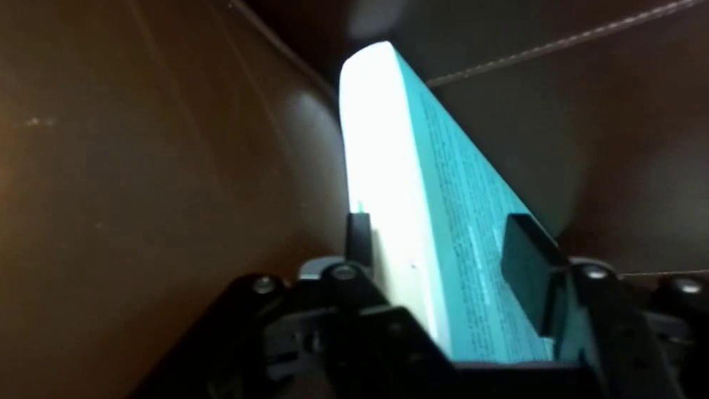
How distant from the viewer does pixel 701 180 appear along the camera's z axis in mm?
288

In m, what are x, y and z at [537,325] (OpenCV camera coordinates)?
(0.050, 0.034, 0.144)

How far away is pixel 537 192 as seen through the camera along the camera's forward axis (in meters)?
0.322

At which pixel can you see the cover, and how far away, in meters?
(468, 213), 0.199 meters

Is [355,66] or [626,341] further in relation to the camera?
[355,66]

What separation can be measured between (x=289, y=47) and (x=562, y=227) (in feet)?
0.767

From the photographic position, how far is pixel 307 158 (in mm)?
173

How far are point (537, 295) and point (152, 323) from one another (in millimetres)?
99

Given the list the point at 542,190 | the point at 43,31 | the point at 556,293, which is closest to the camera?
the point at 43,31

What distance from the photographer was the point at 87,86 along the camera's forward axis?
114 mm

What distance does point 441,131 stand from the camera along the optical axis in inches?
8.52

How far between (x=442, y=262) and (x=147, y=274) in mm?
86

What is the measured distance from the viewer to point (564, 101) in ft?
0.793

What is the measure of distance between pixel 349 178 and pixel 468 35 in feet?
0.264

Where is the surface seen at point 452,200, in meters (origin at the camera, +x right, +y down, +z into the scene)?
(0.036, 0.000, 0.191)

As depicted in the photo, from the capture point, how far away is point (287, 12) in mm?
206

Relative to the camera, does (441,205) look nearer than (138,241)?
No

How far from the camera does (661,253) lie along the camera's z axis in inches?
14.83
